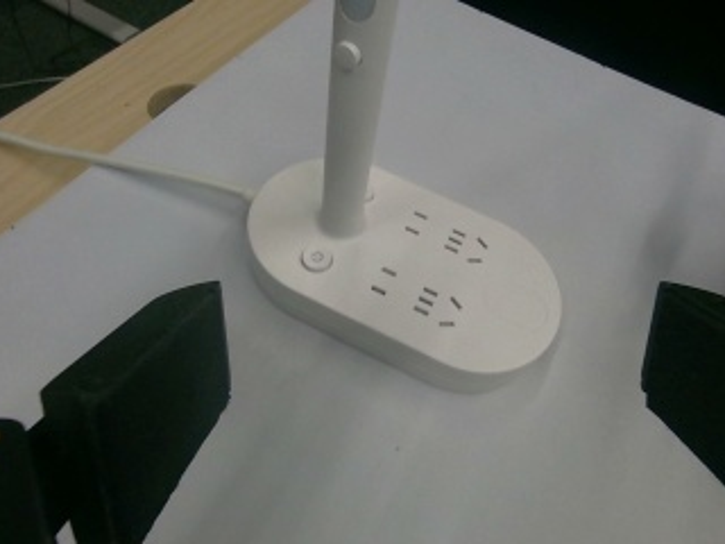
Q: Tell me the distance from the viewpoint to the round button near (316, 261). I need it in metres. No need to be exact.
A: From the viewpoint of this photo, the round button near (316, 261) is 0.26 m away.
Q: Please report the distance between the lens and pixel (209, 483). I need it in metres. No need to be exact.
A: In camera coordinates, pixel (209, 483) has a depth of 0.23 m.
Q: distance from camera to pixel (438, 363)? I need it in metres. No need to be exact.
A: Pixel (438, 363) sits 0.24 m from the camera.
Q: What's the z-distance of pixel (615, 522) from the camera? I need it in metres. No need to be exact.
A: The distance from the camera to pixel (615, 522) comes out to 0.23 m.
